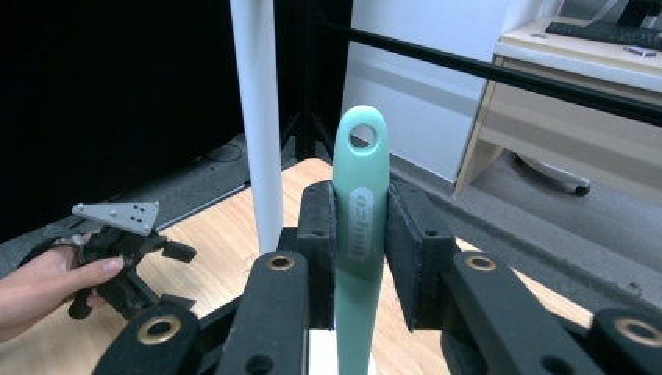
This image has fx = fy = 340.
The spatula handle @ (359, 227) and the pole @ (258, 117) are 9.5 cm apart.
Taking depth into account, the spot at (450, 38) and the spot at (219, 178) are 122.7 cm apart.
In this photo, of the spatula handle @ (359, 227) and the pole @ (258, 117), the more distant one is the pole.
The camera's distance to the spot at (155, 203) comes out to 39.7 cm.
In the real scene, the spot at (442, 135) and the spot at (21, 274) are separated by 151.7 cm, point to point.
